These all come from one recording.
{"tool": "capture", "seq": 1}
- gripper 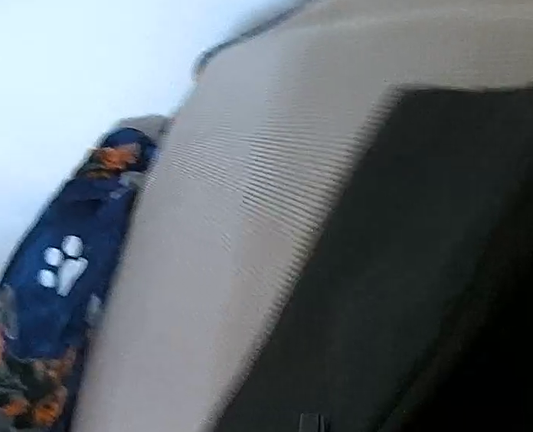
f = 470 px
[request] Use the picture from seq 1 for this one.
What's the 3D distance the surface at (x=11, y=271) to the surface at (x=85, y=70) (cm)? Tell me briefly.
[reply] approx 28.9cm
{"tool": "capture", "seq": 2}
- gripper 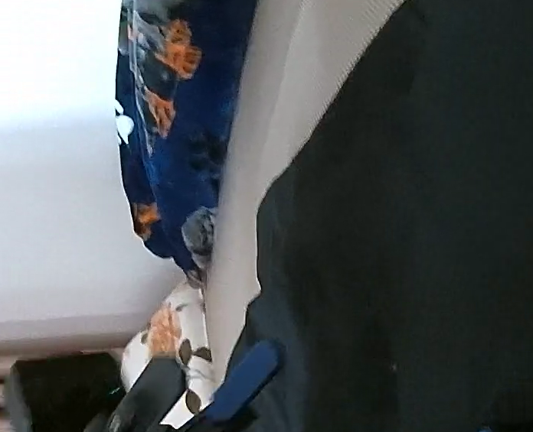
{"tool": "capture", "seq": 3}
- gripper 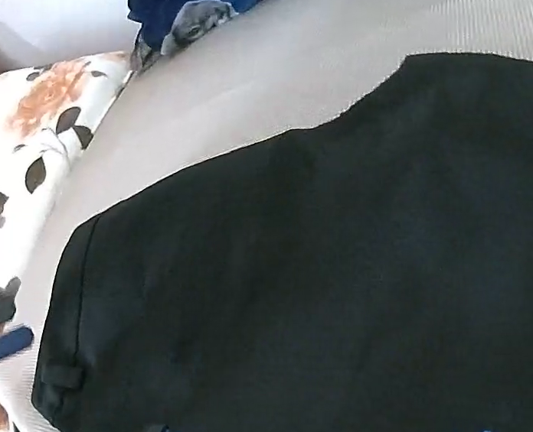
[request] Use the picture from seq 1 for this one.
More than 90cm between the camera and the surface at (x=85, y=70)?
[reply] no
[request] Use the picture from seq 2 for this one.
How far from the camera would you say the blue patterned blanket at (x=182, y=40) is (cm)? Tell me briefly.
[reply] 51.3cm from the camera.
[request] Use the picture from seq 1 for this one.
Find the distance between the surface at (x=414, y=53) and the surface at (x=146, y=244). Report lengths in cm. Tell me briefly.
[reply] Estimated: 34.4cm.
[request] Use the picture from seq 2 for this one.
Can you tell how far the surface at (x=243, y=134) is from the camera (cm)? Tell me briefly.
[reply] Roughly 53.6cm.
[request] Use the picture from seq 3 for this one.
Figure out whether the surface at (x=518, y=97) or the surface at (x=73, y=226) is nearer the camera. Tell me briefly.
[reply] The surface at (x=518, y=97), I think.
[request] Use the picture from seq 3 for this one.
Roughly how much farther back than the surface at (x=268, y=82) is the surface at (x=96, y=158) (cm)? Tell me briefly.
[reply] by 20.3cm
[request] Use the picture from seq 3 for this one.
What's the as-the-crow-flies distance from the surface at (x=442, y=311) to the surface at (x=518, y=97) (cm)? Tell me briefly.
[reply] Somewhere around 10.4cm.
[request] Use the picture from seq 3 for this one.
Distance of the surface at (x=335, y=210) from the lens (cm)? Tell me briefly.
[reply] Close to 21.5cm.
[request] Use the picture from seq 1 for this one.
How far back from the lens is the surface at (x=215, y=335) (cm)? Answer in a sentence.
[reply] The surface at (x=215, y=335) sits about 27.2cm away.
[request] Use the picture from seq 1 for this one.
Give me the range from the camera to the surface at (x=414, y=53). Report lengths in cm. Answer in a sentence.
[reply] The camera is 20.9cm from the surface at (x=414, y=53).
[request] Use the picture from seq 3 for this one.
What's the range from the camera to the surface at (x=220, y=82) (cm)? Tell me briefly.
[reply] Somewhere near 45.2cm.
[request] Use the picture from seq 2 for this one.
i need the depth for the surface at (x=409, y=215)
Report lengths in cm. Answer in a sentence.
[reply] It's 17.1cm away.
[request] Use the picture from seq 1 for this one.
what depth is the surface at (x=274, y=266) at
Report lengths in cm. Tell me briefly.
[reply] Estimated at 24.3cm.
